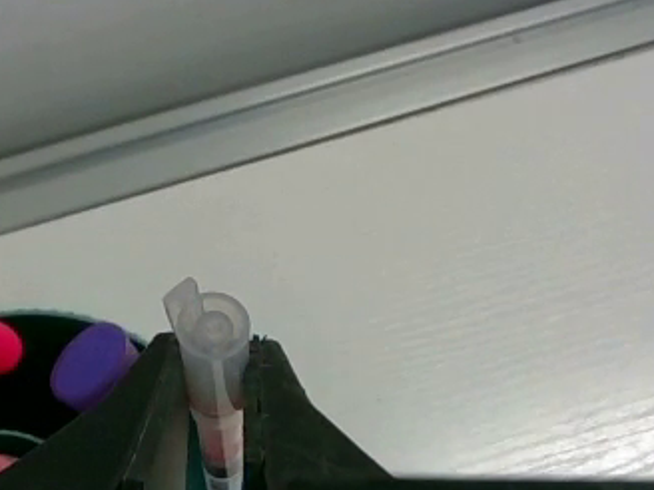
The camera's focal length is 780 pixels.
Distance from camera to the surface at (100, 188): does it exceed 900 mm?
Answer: no
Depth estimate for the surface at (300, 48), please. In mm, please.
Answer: 438 mm
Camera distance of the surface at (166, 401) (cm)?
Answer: 10.9 cm
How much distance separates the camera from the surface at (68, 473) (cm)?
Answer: 8.0 cm
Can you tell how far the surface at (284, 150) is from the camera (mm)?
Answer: 403 mm
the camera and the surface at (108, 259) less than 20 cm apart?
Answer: no
